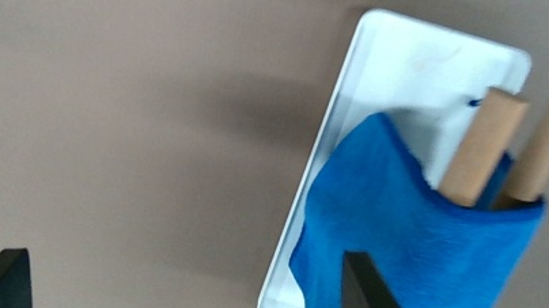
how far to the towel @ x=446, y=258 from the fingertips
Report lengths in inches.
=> 4.6in
